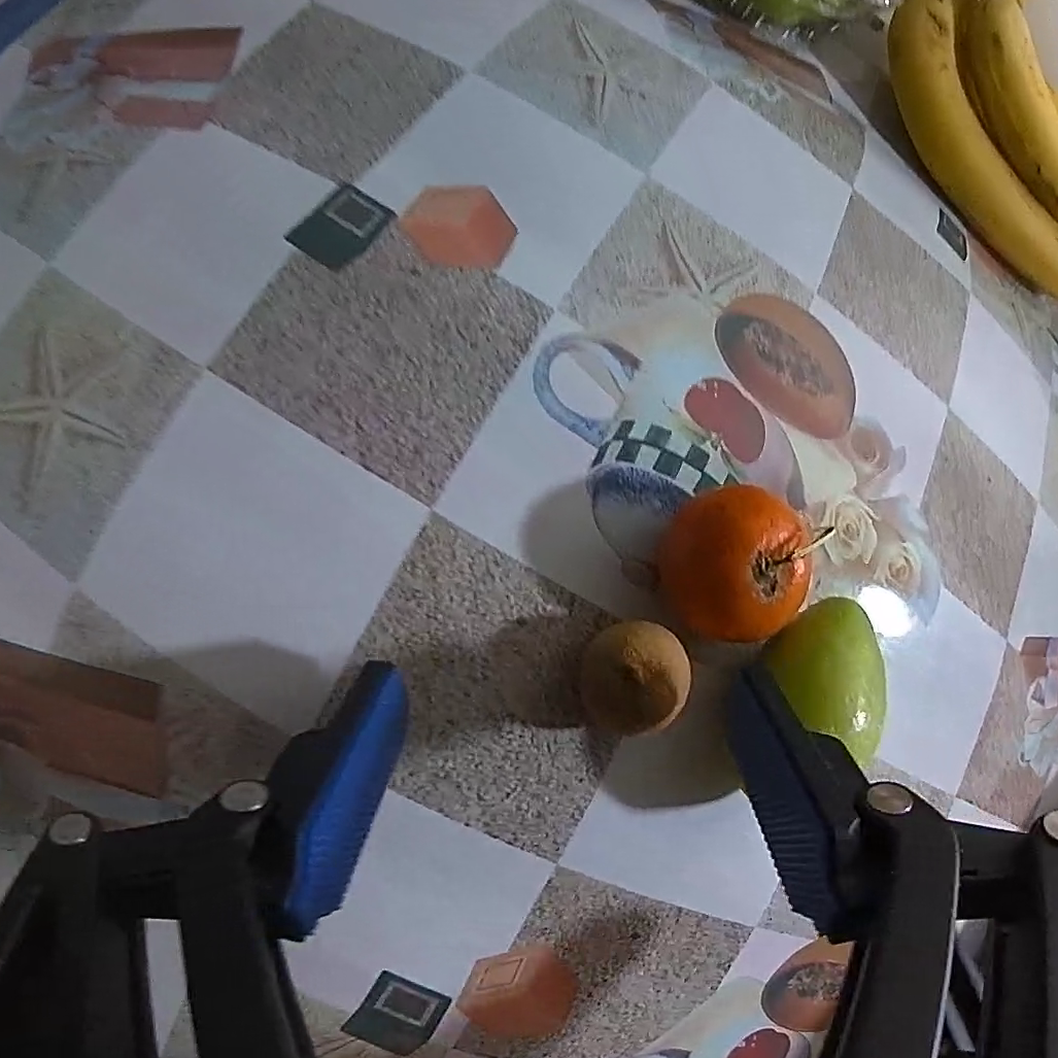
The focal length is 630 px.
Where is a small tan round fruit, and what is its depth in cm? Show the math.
Pixel: (634, 670)
Opposite edges: (635, 621), (635, 734)
Apparent size = 734 − 621 = 113 px
Physical size ≈ 2.5 cm
Distance from the camera = focal length × physical size ÷ apparent size = 630 × 2.5 ÷ 113 = 13.9 cm
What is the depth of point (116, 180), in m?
0.133
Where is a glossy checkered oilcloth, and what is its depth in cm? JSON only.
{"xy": [136, 423], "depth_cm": 12.8}
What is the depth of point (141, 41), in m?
0.138
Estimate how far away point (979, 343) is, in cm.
21.3
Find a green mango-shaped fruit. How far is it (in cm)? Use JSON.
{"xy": [822, 660], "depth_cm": 13.4}
